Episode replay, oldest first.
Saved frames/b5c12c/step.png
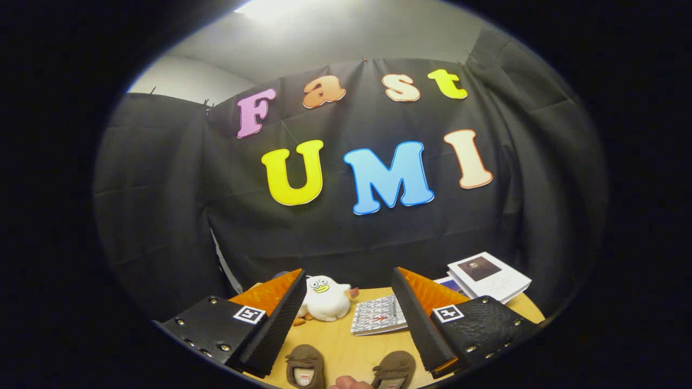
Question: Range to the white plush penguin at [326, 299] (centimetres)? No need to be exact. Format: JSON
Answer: {"value_cm": 45}

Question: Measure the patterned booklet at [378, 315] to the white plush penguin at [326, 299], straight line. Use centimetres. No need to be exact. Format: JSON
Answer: {"value_cm": 17}

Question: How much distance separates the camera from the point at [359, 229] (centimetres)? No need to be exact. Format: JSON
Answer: {"value_cm": 76}

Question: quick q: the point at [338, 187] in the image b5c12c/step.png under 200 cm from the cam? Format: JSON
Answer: {"value": true}

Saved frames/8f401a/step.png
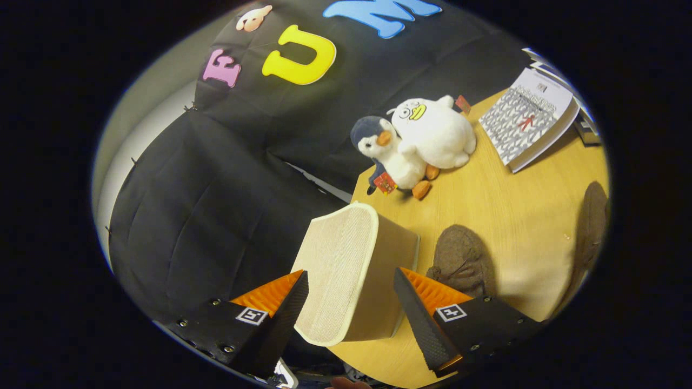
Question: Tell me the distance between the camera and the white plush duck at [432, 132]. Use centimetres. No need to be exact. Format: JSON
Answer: {"value_cm": 28}

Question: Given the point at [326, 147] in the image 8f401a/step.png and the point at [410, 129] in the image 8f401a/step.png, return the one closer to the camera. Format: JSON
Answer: {"value": "point at [410, 129] in the image 8f401a/step.png"}

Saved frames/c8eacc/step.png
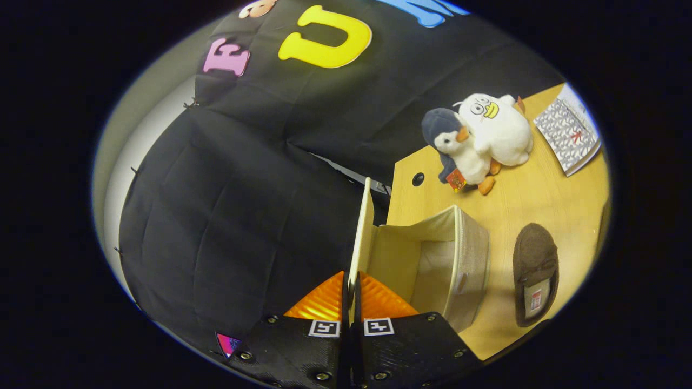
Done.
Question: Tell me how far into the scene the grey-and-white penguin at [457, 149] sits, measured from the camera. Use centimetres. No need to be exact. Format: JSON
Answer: {"value_cm": 28}

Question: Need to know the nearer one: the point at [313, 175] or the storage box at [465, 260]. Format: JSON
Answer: {"value": "storage box at [465, 260]"}

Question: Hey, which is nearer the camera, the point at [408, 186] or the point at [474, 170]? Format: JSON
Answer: {"value": "point at [474, 170]"}

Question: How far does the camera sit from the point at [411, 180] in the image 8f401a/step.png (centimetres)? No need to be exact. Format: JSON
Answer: {"value_cm": 37}

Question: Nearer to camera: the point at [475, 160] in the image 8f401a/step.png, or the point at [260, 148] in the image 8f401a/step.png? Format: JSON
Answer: {"value": "point at [475, 160] in the image 8f401a/step.png"}

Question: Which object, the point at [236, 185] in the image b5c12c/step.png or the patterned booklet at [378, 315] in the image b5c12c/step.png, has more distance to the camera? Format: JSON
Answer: {"value": "point at [236, 185] in the image b5c12c/step.png"}

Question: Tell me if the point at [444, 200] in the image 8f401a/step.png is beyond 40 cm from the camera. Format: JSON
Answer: {"value": false}

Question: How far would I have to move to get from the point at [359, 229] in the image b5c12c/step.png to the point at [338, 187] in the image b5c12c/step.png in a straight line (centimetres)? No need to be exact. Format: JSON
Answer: {"value_cm": 23}

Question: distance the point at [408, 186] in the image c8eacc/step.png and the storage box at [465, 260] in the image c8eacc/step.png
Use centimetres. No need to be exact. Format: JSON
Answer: {"value_cm": 48}

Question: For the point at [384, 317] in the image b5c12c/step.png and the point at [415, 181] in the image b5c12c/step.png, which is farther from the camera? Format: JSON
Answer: {"value": "point at [415, 181] in the image b5c12c/step.png"}

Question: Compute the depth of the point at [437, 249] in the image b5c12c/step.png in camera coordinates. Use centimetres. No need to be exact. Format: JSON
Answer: {"value_cm": 70}

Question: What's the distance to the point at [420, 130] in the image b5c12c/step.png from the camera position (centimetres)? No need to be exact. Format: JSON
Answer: {"value_cm": 72}

